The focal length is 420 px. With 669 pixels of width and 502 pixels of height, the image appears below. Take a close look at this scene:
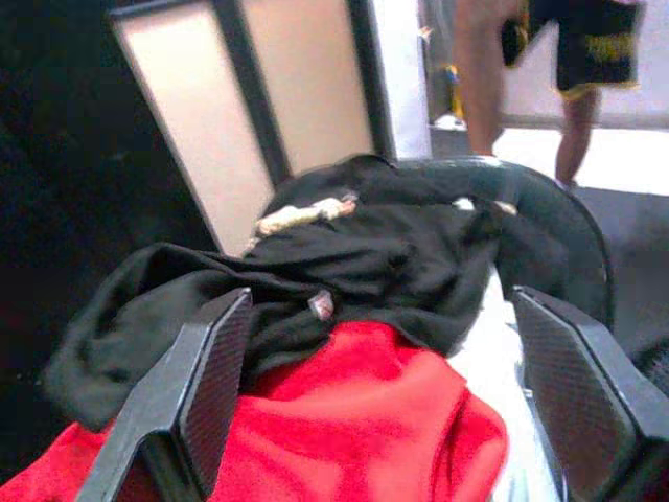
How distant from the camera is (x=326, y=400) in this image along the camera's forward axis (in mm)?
205

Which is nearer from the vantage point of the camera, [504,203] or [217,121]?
[504,203]

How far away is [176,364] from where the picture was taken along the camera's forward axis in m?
0.075

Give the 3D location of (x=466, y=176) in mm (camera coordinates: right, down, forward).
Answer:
(119, -65, 382)

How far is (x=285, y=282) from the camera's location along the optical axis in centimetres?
23.1

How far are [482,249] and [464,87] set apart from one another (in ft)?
2.055

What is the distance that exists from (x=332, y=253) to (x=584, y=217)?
10.25 inches

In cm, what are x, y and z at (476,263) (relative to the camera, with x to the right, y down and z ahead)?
(10.6, 1.2, 31.8)

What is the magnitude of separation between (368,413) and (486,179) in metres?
0.260

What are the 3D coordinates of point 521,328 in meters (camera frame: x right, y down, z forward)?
(0.048, 0.021, 0.108)

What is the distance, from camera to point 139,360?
17.3 cm

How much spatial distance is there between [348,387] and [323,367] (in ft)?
0.055

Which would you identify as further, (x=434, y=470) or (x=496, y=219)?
(x=496, y=219)

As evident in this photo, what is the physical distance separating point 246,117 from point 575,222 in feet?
2.123

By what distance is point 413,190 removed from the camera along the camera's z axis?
0.368 m

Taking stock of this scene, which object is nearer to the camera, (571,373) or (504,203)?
(571,373)

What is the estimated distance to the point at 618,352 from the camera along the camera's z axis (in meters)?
0.078

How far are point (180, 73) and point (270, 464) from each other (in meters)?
0.723

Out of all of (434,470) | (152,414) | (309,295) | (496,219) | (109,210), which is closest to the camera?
(152,414)

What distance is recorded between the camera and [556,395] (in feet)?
0.289

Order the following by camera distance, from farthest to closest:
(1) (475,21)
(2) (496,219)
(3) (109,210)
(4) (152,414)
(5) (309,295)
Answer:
(1) (475,21) → (3) (109,210) → (2) (496,219) → (5) (309,295) → (4) (152,414)

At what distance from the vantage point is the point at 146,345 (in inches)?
6.99

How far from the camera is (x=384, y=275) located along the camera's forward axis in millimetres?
255
